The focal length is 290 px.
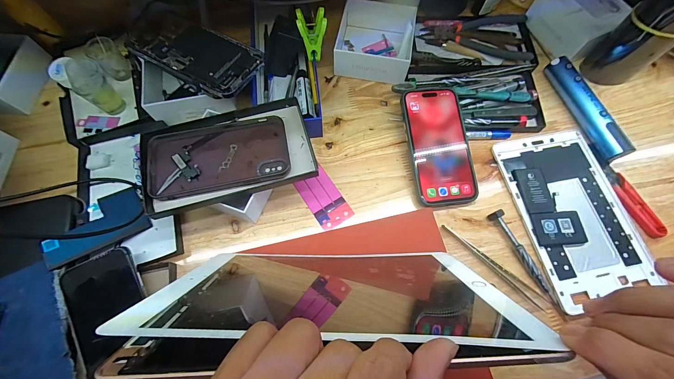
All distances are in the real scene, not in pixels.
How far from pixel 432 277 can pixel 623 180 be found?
30.0cm

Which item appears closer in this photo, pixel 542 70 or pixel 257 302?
pixel 257 302

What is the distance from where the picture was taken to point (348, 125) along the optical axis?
388 mm

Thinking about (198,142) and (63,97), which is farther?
(63,97)

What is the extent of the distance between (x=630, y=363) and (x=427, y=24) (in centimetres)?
45.1

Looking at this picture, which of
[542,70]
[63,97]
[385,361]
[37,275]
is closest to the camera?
[385,361]

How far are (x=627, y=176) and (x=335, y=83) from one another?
1.284 feet

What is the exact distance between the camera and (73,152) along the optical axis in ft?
1.152

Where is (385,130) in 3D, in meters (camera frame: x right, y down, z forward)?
(0.064, -0.079, 0.383)

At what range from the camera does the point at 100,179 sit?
1.153 feet

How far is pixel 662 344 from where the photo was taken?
0.393 feet

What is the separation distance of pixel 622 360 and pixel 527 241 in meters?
0.229

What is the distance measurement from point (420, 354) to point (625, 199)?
376 millimetres

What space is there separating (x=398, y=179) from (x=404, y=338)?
0.786ft

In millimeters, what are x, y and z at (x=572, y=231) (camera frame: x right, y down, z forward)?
(269, 48, 328)

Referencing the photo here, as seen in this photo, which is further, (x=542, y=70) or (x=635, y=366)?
(x=542, y=70)

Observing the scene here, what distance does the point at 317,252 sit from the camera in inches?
12.51

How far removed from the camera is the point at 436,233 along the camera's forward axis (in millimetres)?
328

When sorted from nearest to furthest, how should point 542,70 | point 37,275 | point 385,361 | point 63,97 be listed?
1. point 385,361
2. point 37,275
3. point 63,97
4. point 542,70

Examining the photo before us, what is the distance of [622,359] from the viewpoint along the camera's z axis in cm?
12.4

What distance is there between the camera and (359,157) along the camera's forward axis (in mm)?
370

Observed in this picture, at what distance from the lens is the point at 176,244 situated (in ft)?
1.024

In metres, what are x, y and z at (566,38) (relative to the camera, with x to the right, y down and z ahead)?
(0.319, -0.211, 0.400)
